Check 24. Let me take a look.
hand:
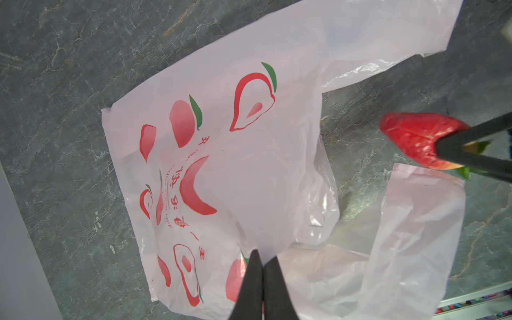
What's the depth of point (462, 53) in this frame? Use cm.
around 24.2 cm
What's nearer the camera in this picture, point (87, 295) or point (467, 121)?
point (467, 121)
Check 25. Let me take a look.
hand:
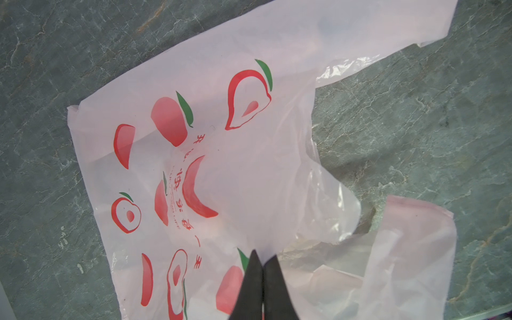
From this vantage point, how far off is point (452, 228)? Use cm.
around 23.5 cm
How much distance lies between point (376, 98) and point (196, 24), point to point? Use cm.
around 26.4 cm
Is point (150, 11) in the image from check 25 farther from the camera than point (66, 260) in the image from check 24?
no
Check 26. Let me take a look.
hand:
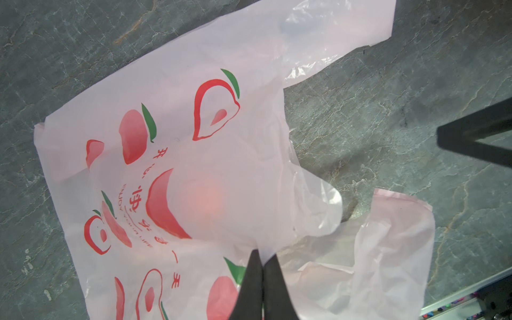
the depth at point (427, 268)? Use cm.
around 25.1 cm
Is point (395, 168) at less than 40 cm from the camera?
yes
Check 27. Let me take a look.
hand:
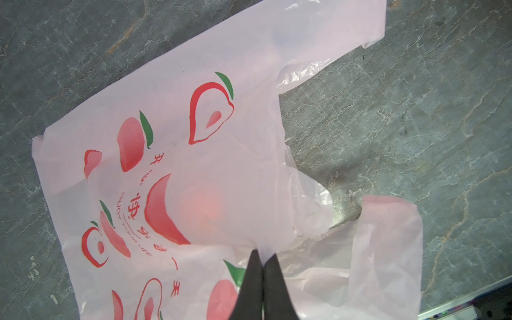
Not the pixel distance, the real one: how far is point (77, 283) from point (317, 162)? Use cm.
around 39.6 cm
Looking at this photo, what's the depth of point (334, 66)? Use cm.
around 25.1 cm
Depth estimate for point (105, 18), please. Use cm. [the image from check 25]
around 26.5 cm
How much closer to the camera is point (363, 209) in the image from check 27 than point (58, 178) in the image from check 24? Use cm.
8.0 cm
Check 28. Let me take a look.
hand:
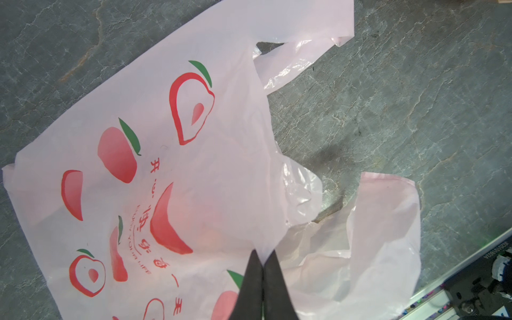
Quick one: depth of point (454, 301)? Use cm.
around 26.5 cm
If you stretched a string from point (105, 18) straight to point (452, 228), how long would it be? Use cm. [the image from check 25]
around 55.8 cm
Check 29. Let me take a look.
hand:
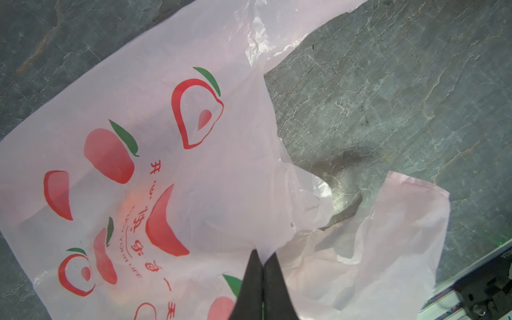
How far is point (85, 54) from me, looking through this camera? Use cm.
around 22.0 cm
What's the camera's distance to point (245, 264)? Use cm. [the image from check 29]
around 24.3 cm
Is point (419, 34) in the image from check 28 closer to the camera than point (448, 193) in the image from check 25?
no
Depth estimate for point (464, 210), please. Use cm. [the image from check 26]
around 25.9 cm
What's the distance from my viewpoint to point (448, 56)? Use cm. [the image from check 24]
around 24.5 cm
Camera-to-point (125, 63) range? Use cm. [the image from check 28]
around 25.8 cm
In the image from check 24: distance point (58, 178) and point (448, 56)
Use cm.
around 65.8 cm
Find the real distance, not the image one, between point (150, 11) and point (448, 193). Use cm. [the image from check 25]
around 46.9 cm
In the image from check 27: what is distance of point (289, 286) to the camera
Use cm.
around 23.5 cm
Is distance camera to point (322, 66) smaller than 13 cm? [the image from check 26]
no
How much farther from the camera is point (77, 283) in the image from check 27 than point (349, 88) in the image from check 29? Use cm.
3.5 cm
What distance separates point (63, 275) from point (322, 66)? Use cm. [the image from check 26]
around 47.6 cm
